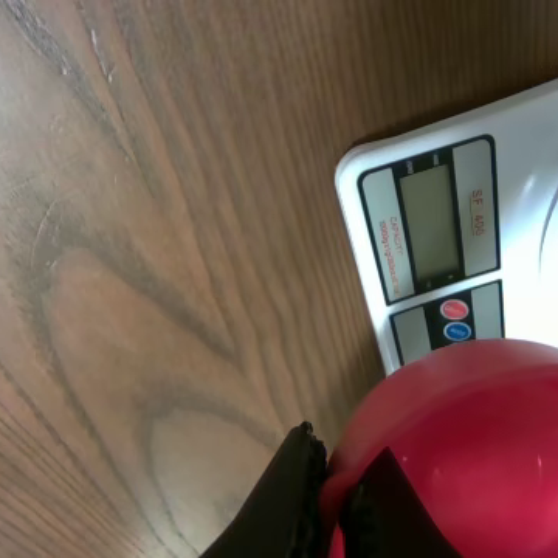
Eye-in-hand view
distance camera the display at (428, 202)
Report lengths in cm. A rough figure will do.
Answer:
Roughly 20 cm.
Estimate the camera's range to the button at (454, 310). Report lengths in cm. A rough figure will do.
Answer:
Around 24 cm.
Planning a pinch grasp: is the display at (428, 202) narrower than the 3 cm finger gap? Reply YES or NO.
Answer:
YES
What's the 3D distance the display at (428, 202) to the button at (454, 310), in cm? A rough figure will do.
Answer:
The distance is about 6 cm.
